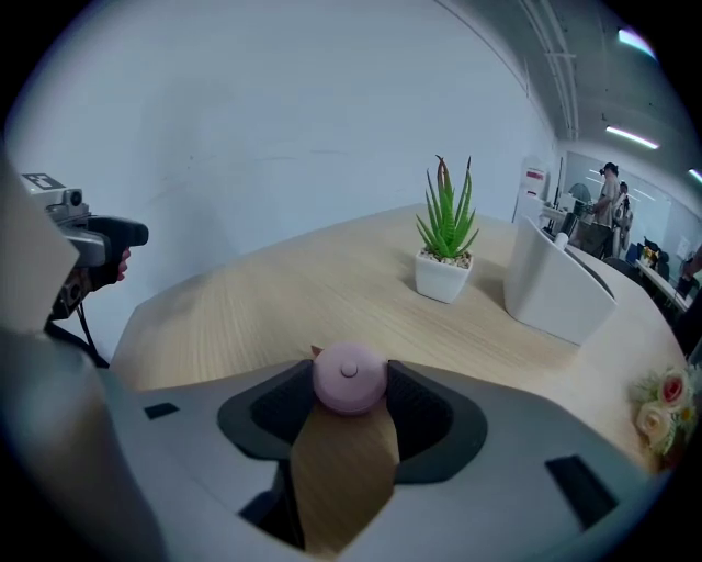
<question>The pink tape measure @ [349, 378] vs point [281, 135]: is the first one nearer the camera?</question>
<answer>yes</answer>
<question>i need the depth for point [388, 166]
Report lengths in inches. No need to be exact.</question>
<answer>23 inches from the camera.</answer>
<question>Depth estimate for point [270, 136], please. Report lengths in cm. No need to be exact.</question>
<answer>It's about 39 centimeters away.</answer>
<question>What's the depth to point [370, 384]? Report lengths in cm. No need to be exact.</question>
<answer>I'd say 9 centimeters.</answer>
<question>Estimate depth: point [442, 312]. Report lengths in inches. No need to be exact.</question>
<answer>I'd estimate 6 inches.</answer>
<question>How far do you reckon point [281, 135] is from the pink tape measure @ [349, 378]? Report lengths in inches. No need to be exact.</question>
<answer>About 25 inches, straight-line.</answer>
